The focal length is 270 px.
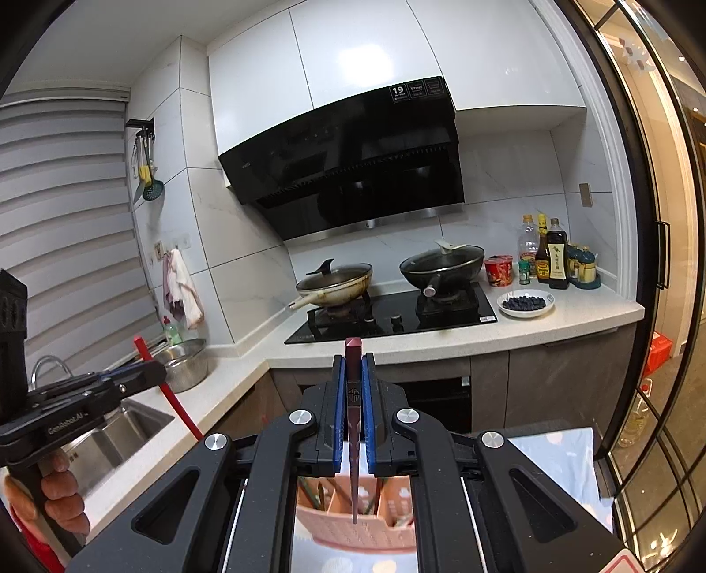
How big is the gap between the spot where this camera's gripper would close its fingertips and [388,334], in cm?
76.6

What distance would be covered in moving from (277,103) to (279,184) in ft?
1.087

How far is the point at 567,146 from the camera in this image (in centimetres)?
77.0

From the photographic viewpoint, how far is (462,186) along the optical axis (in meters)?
0.989

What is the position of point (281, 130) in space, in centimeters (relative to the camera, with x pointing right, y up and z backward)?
(-26.1, 59.6, -82.8)

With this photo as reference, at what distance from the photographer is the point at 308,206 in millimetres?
1168

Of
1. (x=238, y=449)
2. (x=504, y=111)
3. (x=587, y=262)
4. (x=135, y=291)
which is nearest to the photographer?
(x=238, y=449)

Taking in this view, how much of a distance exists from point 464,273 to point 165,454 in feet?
3.379

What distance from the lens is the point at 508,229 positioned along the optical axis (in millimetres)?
1092

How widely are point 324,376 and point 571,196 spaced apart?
1299 millimetres

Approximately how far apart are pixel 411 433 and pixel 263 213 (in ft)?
4.261

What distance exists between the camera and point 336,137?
824 millimetres

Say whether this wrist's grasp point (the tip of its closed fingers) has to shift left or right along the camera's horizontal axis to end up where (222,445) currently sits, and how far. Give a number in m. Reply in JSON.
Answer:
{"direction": "left", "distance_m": 0.039}

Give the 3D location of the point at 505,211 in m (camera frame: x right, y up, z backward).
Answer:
(0.691, 0.388, -1.073)

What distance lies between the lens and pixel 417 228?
1.215 meters

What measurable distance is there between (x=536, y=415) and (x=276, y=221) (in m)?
1.364

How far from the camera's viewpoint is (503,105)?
2.014ft

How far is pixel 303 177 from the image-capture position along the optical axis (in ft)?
3.102

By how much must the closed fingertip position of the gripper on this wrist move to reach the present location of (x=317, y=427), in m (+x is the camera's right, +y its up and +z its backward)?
(-0.013, -0.004, 0.052)

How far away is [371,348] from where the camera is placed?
0.821 meters

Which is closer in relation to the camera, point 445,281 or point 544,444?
point 544,444

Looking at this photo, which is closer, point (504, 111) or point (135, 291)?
point (504, 111)

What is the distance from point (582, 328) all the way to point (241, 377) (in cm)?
106.7

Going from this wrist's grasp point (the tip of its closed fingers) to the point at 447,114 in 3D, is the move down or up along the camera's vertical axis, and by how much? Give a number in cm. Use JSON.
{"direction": "up", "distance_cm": 62.1}

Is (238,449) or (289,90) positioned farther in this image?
(289,90)

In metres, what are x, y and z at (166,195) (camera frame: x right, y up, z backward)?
(-0.756, 0.404, -0.853)

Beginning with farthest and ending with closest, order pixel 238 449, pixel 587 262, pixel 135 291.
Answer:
pixel 135 291 → pixel 587 262 → pixel 238 449
